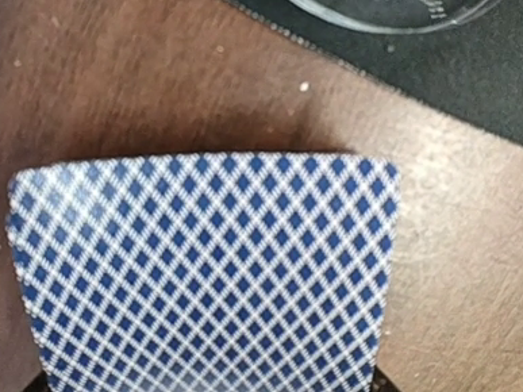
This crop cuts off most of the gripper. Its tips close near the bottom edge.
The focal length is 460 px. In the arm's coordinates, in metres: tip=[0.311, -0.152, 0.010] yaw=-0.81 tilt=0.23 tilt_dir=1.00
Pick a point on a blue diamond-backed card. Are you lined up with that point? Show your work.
Blue diamond-backed card: at (203, 289)
Going straight down, the gripper lands at: (212, 387)
Gap right in the picture ≈ -0.001 m
Gap up in the picture ≈ 0.034 m
Picture right, in the arm's axes = (cos(yaw), sin(yaw)) = (cos(-0.81), sin(-0.81)) = (0.689, -0.724)
Picture up, in the arm's axes = (-sin(yaw), cos(yaw)) = (0.724, 0.689)
Move = gap right · picture right + gap up · picture up = -0.001 · (0.689, -0.724) + 0.034 · (0.724, 0.689) = (0.024, 0.024) m
Goal = tip + move = (0.311, -0.152) + (0.024, 0.024) = (0.335, -0.128) m
Length of the move = √(0.024² + 0.024²) = 0.034 m
Lined up (within 0.02 m)? 0.034 ≥ 0.02, so no
